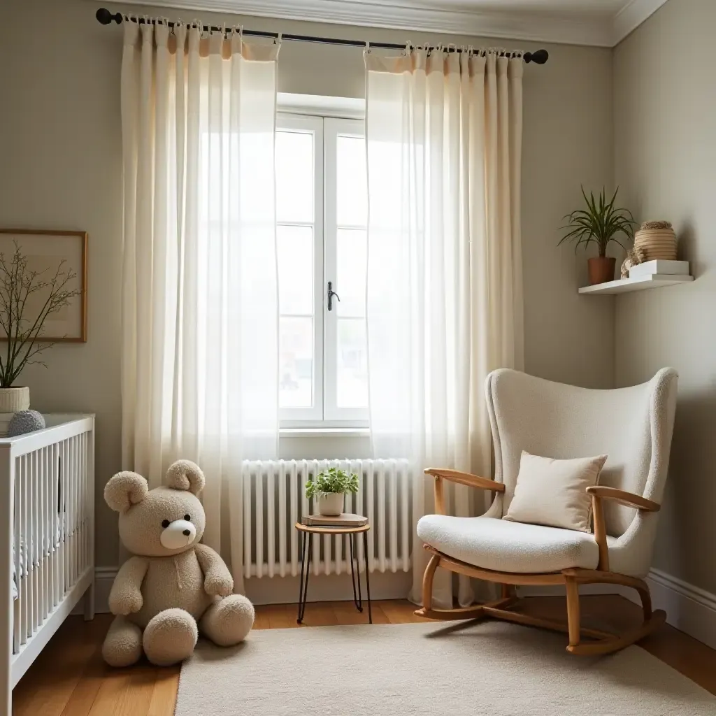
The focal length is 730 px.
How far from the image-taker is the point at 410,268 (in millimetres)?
3205

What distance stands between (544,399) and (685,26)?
163 cm

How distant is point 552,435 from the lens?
3096mm

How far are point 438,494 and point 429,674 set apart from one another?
2.52ft

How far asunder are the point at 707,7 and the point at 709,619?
235cm

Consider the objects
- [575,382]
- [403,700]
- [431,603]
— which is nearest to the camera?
[403,700]

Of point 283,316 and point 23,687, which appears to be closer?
point 23,687

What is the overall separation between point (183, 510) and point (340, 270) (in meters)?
1.33

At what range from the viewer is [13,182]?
3025 mm

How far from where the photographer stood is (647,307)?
3.24m

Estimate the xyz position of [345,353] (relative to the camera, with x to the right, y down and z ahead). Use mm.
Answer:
(-57, -21, 3396)

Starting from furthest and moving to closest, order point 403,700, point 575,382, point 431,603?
point 575,382 → point 431,603 → point 403,700

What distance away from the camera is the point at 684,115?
2967 mm

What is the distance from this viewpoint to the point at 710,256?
110 inches

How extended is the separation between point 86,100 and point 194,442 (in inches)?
60.0

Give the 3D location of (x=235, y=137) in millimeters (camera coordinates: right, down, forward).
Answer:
(-522, -938, 3090)

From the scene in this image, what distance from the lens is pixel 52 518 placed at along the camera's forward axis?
236cm

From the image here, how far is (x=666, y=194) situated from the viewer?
10.1ft

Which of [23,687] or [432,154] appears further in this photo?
[432,154]

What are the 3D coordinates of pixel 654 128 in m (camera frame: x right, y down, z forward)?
(1.30, -1.01, 3.19)

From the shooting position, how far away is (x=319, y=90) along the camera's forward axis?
10.7 ft

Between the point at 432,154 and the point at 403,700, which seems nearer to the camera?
the point at 403,700

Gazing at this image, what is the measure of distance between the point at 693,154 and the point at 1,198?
2825 millimetres
